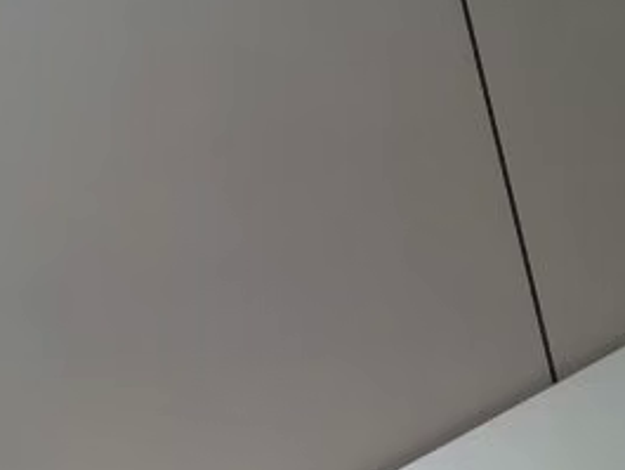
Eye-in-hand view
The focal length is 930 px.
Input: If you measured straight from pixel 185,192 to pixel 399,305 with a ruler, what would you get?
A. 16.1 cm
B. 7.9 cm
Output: A.
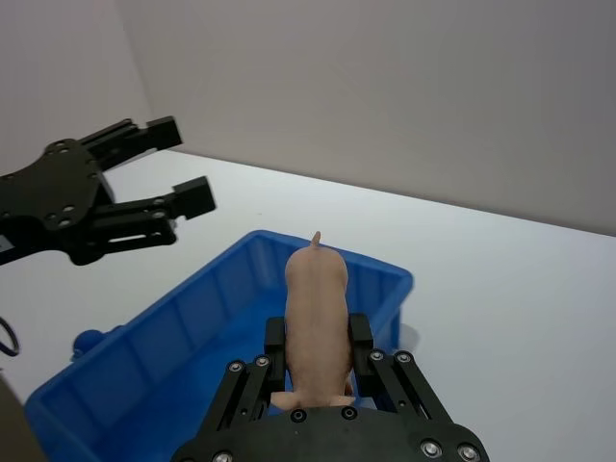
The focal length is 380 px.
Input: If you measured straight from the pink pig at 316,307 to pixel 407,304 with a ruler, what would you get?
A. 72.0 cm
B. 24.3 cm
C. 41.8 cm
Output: B.
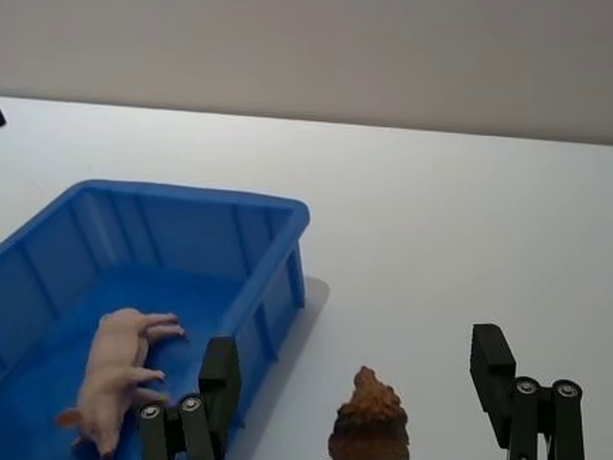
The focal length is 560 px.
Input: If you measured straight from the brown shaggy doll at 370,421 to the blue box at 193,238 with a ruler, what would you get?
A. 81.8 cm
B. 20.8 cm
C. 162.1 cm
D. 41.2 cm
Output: B.
